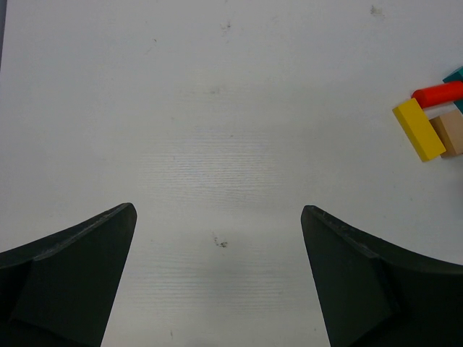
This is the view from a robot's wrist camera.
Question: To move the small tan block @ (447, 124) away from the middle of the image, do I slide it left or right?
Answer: Right.

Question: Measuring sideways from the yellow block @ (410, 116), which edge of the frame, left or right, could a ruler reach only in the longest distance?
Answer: Left.

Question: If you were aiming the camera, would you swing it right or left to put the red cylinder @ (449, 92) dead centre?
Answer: Right.

